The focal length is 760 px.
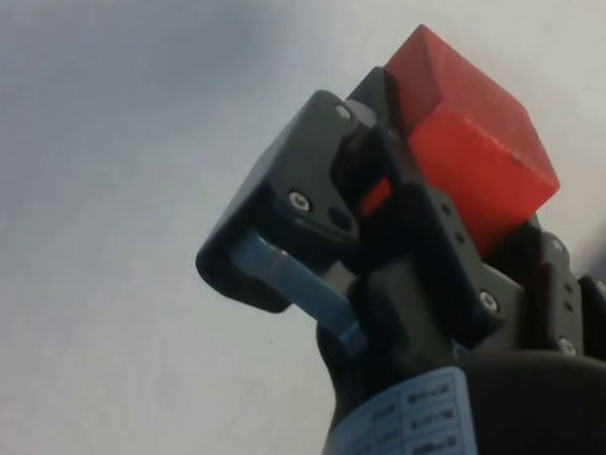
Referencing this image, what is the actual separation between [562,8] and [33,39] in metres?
0.23

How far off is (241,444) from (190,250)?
178 millimetres

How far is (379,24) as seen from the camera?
0.35 meters

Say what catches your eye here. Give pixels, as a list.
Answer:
- cube [471, 141]

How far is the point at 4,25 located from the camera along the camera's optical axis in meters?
0.32

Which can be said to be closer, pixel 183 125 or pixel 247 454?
pixel 183 125

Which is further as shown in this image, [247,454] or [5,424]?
[247,454]

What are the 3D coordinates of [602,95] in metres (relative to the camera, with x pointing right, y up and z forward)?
(0.155, 0.068, 0.393)

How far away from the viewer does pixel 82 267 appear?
1.320 feet

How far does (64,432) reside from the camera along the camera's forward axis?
48.1cm

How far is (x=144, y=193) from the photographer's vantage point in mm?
380

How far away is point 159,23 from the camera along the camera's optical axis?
0.33 m

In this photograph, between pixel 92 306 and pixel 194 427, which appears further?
pixel 194 427

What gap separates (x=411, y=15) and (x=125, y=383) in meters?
0.27

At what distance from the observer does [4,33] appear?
320mm

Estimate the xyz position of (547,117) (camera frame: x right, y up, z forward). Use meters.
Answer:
(0.127, 0.057, 0.395)

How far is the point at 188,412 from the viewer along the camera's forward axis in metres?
0.49

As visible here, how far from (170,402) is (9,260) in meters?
0.14
